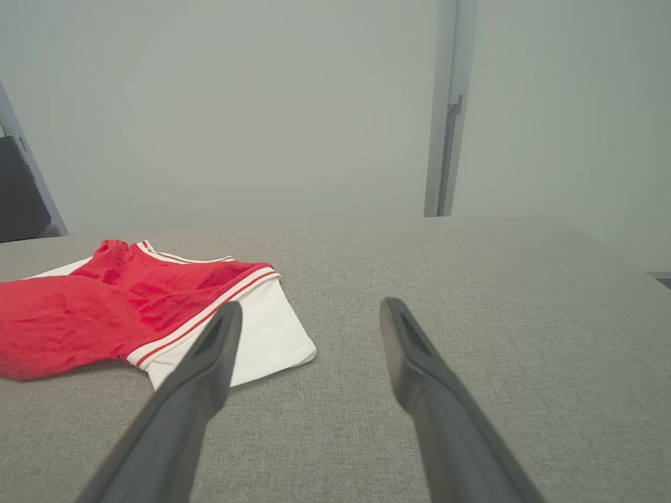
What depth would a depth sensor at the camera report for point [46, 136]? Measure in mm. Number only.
784
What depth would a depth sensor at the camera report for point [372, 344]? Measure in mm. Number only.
279
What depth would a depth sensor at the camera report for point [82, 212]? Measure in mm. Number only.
872
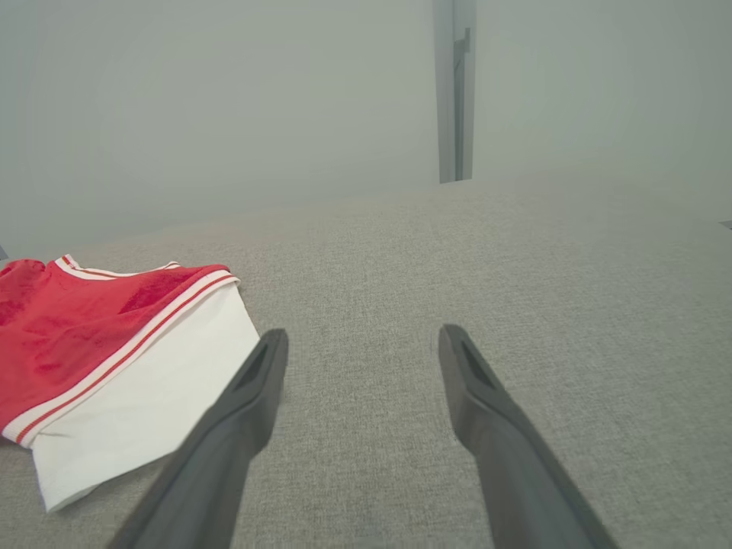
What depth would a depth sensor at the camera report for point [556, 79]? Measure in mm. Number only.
679
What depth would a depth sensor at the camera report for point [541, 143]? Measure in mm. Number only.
737
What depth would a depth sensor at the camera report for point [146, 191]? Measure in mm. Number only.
745
